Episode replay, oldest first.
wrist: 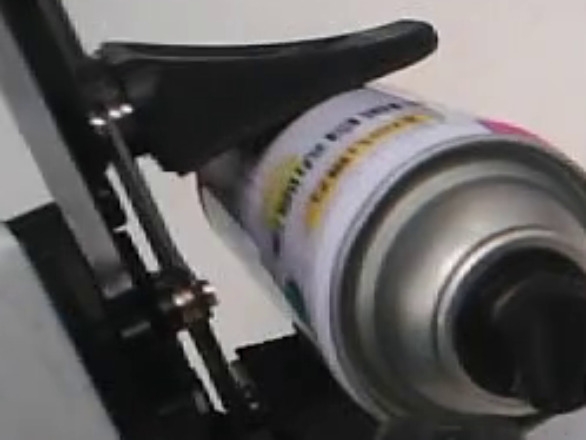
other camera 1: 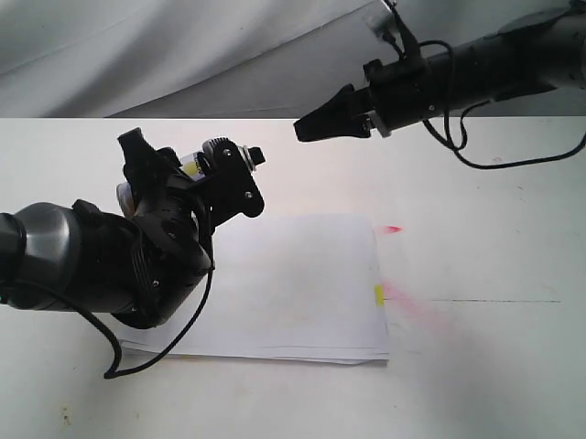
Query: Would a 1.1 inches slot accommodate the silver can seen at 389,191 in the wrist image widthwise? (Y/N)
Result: N.
